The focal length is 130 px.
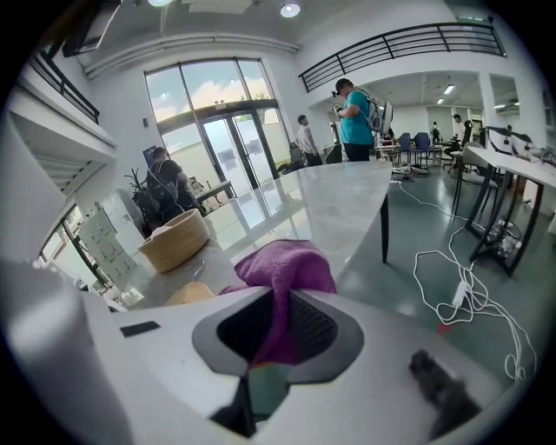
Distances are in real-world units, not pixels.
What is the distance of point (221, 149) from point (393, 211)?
3804mm

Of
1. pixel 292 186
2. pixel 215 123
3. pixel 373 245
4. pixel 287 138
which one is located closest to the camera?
pixel 292 186

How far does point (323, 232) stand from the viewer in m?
0.23

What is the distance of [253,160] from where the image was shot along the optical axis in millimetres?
3573

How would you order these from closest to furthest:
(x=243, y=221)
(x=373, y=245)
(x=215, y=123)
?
(x=243, y=221) < (x=373, y=245) < (x=215, y=123)

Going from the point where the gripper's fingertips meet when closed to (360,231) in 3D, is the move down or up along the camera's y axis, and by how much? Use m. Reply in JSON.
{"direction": "up", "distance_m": 0.037}

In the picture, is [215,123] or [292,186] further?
[215,123]

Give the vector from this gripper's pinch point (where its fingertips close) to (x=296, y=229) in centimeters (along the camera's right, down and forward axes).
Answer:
(4.0, -3.8, 16.6)

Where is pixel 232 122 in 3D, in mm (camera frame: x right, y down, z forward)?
(-1325, -2734, 2961)

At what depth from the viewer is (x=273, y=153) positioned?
12.664ft

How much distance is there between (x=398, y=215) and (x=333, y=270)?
65.03 inches

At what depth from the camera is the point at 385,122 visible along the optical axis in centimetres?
112.0

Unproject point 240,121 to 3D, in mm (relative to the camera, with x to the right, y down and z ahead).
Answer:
(-1146, -2844, 3081)

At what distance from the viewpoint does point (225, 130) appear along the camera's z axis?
116.10 inches

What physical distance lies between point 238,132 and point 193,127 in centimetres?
119.8

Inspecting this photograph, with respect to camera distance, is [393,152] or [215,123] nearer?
[393,152]

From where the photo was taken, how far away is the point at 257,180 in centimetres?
377.5

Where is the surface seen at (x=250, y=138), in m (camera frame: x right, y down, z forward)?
(-0.875, -2.416, 3.378)

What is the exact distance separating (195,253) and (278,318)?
31.7 centimetres

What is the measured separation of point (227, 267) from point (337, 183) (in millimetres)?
430

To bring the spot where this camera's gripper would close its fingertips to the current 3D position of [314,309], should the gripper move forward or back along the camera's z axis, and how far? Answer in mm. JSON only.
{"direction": "back", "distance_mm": 32}

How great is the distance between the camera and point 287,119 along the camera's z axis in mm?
3602

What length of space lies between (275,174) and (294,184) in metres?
3.69

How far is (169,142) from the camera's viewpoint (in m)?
2.20

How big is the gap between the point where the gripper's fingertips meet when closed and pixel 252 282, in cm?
2.1

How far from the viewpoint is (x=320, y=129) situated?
4.32 metres
